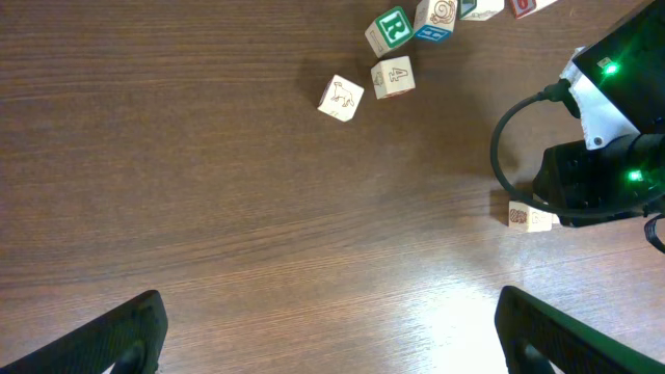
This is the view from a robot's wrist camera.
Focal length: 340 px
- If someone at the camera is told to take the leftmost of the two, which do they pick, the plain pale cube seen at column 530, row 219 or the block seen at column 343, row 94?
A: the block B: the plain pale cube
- A
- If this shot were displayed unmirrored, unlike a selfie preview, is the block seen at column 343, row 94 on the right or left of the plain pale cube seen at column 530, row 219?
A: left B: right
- A
